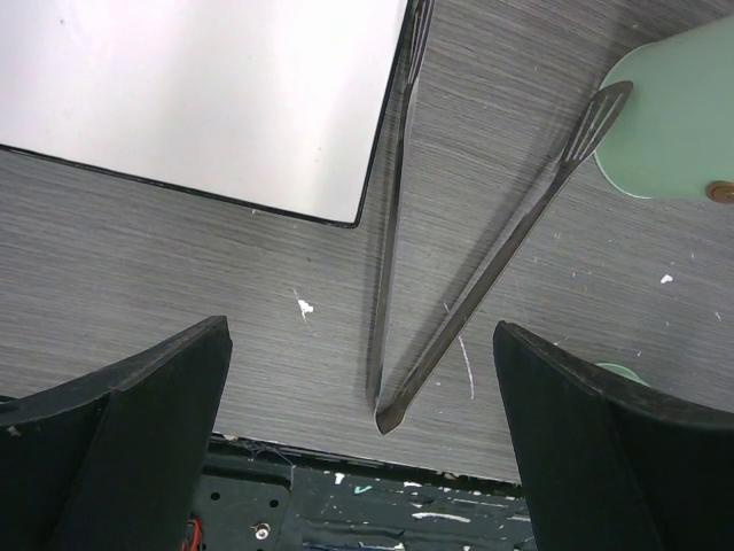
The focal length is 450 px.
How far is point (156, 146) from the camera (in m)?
0.24
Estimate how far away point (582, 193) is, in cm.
31.9
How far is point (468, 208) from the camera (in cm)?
30.4
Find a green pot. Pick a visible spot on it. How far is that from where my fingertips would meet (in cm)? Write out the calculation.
Where the fingertips would meet: at (360, 328), depth ~ 14.9 cm
Green pot: at (669, 146), depth ~ 25.4 cm
Forward = object depth - fingertip depth = 25.4 - 14.9 = 10.5 cm
Right of the fingertips ~ 17.5 cm
Down from the fingertips ~ -9.2 cm
Distance = sqrt(forward**2 + right**2 + down**2) = sqrt(10.5**2 + 17.5**2 + (-9.2)**2) = 22.4 cm
